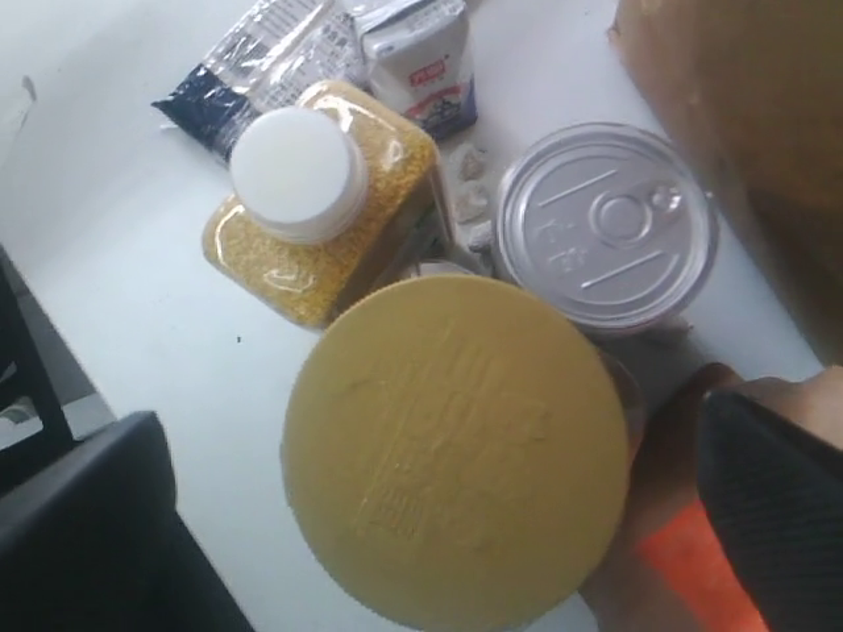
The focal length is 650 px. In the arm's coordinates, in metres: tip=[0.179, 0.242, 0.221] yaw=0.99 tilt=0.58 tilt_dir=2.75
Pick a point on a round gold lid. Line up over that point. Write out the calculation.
Round gold lid: at (455, 447)
Going straight down, the gripper lands at: (445, 458)
Error right in the picture ~ 0.003 m
Error up in the picture ~ 0.003 m
Picture right, in the arm's axes = (cos(yaw), sin(yaw)) = (cos(0.99), sin(0.99)) = (0.549, 0.836)
Picture up, in the arm's axes = (-sin(yaw), cos(yaw)) = (-0.836, 0.549)
Move = error right * picture right + error up * picture up = 0.003 * (0.549, 0.836) + 0.003 * (-0.836, 0.549) = (-0.001, 0.004) m
Goal = tip + move = (0.179, 0.242) + (-0.001, 0.004) = (0.178, 0.246) m
Length of the move = sqrt((-0.001)**2 + 0.004**2) = 0.004 m
Lined up before the move (within 0.02 m)? 0.004 < 0.02, so yes
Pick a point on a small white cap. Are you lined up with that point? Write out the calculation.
Small white cap: at (299, 174)
Going straight down, the gripper lands at: (445, 458)
Error right in the picture ~ -0.043 m
Error up in the picture ~ 0.080 m
Picture right, in the arm's axes = (cos(yaw), sin(yaw)) = (cos(0.99), sin(0.99)) = (0.549, 0.836)
Picture up, in the arm's axes = (-sin(yaw), cos(yaw)) = (-0.836, 0.549)
Move = error right * picture right + error up * picture up = -0.043 * (0.549, 0.836) + 0.080 * (-0.836, 0.549) = (-0.090, 0.008) m
Goal = tip + move = (0.179, 0.242) + (-0.090, 0.008) = (0.089, 0.250) m
Length of the move = sqrt((-0.090)**2 + 0.008**2) = 0.090 m
Lined up (within 0.02 m)? 0.090 >= 0.02, so no
